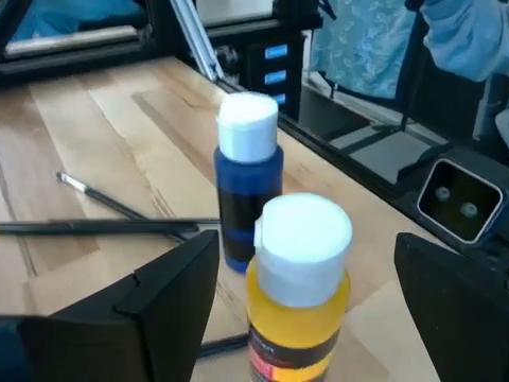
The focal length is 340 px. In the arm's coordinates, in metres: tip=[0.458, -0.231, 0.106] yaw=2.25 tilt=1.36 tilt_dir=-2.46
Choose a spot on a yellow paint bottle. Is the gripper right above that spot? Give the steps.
Yellow paint bottle: at (296, 285)
Going straight down, the gripper lands at: (310, 253)
Error right in the image ≈ -0.005 m
Error up in the image ≈ -0.019 m
Image right, in the arm's axes = (cos(yaw), sin(yaw)) = (cos(2.25), sin(2.25)) = (-0.628, 0.778)
Image up, in the arm's axes = (-sin(yaw), cos(yaw)) = (-0.778, -0.628)
Move = error right × image right + error up × image up = -0.005 × (-0.628, 0.778) + (-0.019) × (-0.778, -0.628) = (0.018, 0.008) m
Goal = tip + move = (0.458, -0.231) + (0.018, 0.008) = (0.476, -0.223) m
Length of the move = √(0.018² + 0.008²) = 0.01970 m
Lined up (within 0.02 m)? 0.01970 < 0.02, so yes
